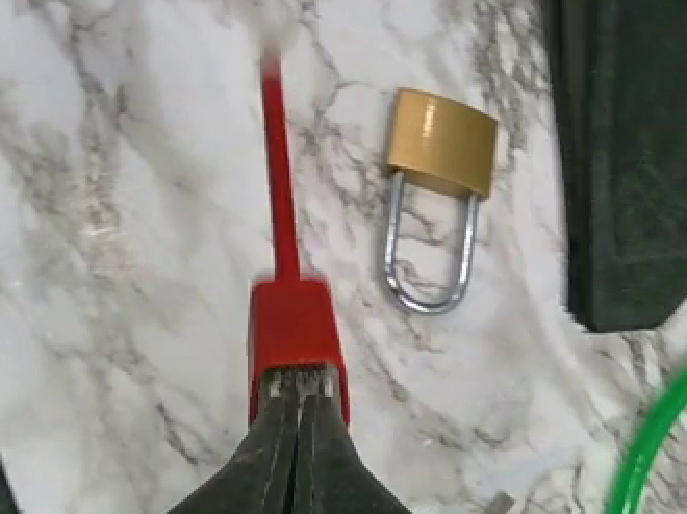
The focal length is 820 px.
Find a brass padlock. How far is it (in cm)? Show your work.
Location: (444, 140)
Edges: (418, 313), (448, 100)
Apparent size = sqrt((448 - 418)**2 + (313 - 100)**2) = 215 px
Real size ~ 11.0 cm
Depth = focal length * real size / apparent size = 820 * 11.0 / 215 = 42.0 cm
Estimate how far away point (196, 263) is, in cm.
37.2
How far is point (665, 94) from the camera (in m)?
0.11
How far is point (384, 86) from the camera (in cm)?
42.8
